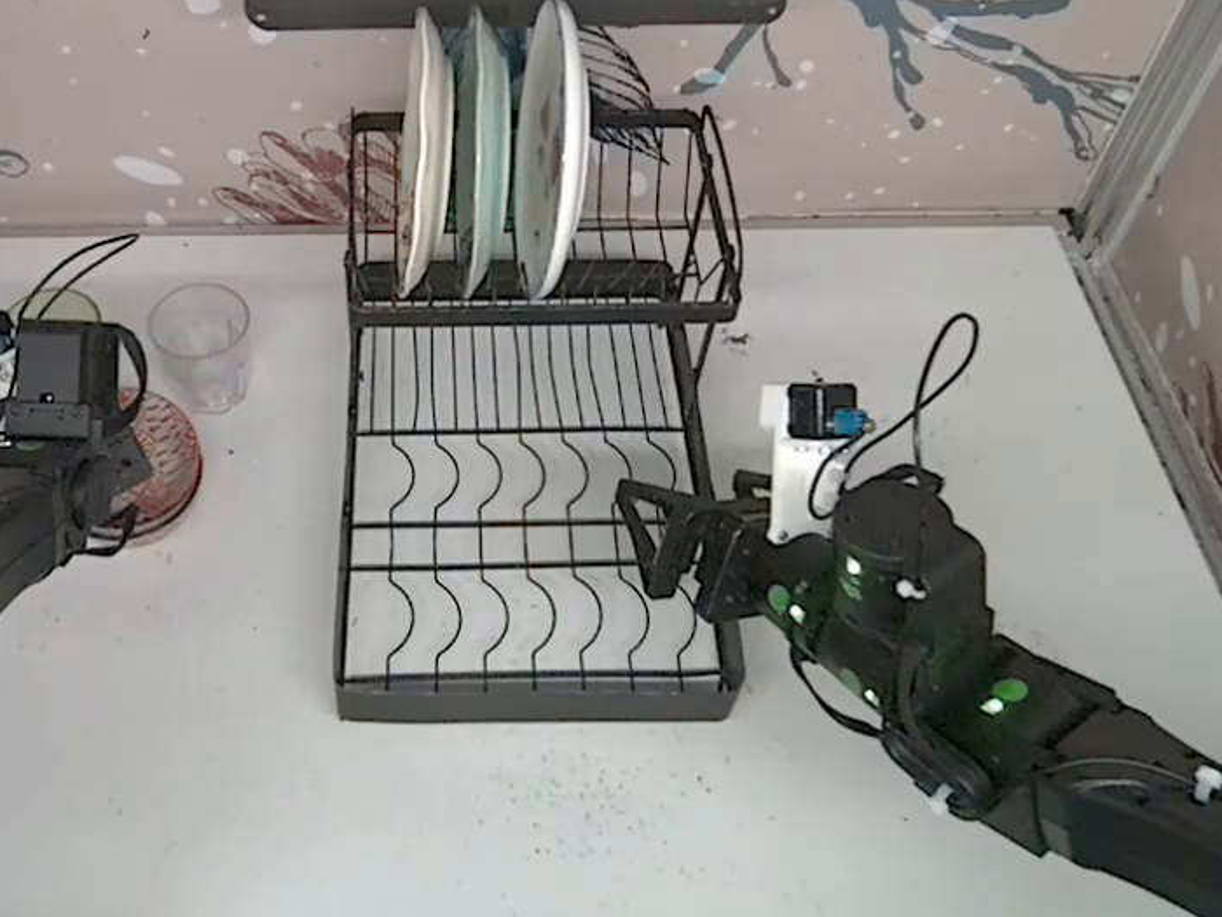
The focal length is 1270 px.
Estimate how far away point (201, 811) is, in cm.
87.6
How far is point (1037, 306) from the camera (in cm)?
117.8
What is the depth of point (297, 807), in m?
0.885
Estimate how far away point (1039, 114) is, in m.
1.183
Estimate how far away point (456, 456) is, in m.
1.039
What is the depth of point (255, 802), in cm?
88.0
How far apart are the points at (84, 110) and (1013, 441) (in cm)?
87.1
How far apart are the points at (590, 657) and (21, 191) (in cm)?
70.9
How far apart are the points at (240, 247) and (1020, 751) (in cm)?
85.9
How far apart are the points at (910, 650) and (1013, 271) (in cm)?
70.9
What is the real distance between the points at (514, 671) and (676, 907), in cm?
19.0
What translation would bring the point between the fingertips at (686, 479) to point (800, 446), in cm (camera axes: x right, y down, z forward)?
4.3, -3.0, -10.3
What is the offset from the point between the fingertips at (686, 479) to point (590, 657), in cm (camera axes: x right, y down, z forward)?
-4.8, 14.2, 10.6
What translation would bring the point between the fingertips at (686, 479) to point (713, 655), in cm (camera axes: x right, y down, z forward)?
4.3, 14.2, 11.5
